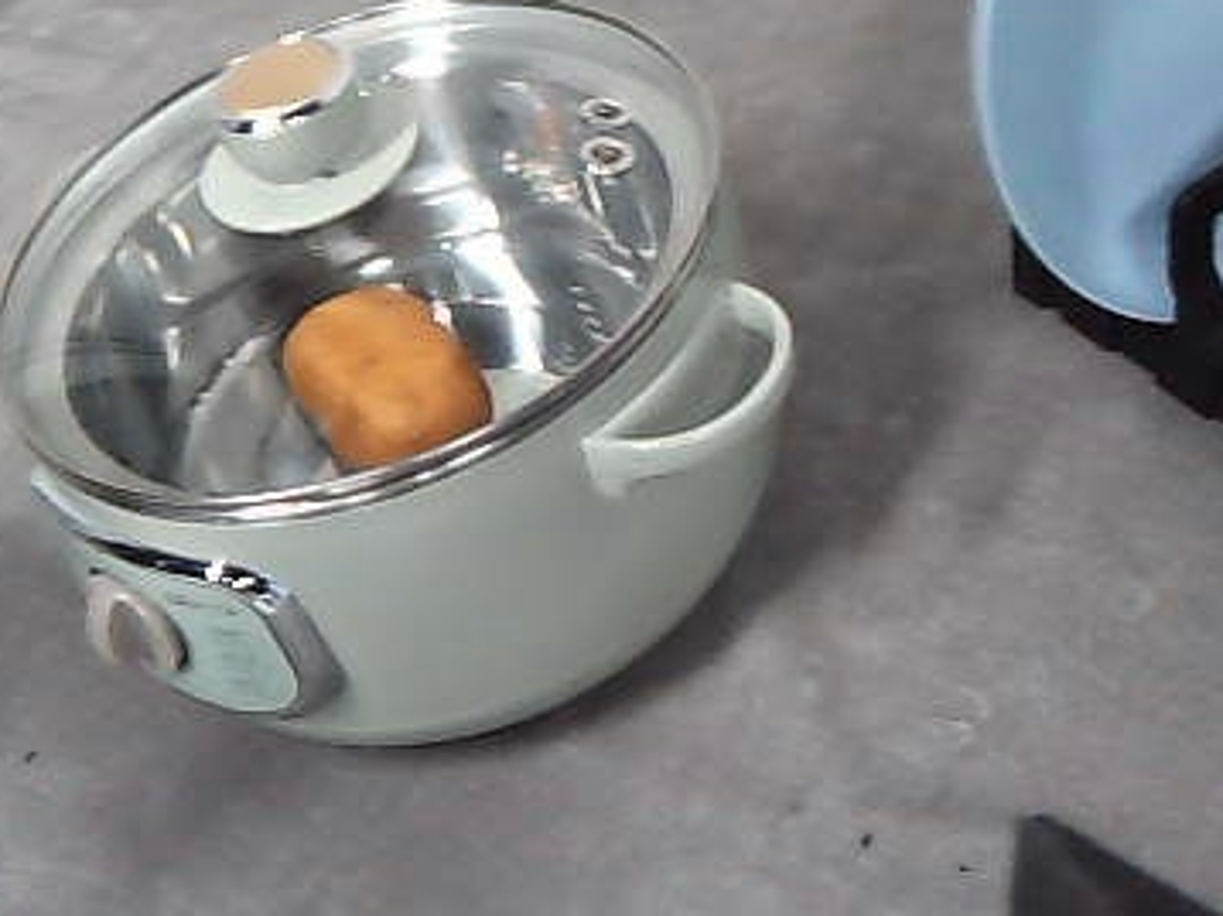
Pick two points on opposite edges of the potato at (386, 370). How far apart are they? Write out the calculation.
Physical size: about 5.6 cm
Edge pixels: (306, 411), (452, 338)
Size in pixels = sqrt((452 - 306)^2 + (411 - 338)^2) = 163 px
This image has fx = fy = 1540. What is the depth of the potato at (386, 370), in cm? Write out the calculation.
Depth = focal length * physical size / size in pixels = 1540 * 5.6 / 163 = 52.9 cm
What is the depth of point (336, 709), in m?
0.474
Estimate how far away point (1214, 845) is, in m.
0.429
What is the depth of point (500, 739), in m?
0.513
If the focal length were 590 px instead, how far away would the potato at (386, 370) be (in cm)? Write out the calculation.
Depth = focal length * physical size / size in pixels = 590 * 5.6 / 163 = 20.3 cm
